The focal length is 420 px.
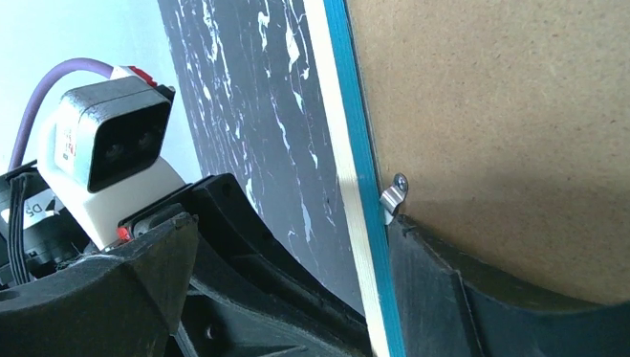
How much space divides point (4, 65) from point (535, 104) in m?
0.64

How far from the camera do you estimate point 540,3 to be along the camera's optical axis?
8.3 cm

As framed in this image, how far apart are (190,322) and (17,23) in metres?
0.55

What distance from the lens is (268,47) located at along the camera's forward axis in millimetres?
254

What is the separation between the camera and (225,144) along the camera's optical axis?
42.2 centimetres

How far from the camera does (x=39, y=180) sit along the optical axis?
0.693ft

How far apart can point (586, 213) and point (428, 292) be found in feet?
0.13

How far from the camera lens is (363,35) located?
14.2cm

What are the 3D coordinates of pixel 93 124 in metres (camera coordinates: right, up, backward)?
(-0.087, 0.021, -0.161)

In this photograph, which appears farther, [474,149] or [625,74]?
[474,149]

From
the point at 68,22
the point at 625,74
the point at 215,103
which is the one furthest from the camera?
the point at 68,22

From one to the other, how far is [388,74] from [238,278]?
10.7 centimetres

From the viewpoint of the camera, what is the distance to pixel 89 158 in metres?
0.17

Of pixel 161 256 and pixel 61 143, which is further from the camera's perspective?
pixel 61 143

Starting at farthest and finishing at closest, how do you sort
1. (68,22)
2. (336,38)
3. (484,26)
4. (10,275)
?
(68,22) → (10,275) → (336,38) → (484,26)

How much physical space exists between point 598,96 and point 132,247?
0.364ft

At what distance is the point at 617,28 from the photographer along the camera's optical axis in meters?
0.07

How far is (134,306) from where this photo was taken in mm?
96

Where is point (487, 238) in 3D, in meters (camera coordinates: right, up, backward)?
(0.047, -0.016, -0.113)

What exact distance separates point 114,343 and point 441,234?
0.312 ft

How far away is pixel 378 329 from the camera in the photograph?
16.8 cm

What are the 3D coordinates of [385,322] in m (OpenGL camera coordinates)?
(0.028, -0.056, -0.163)

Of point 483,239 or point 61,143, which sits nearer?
point 483,239
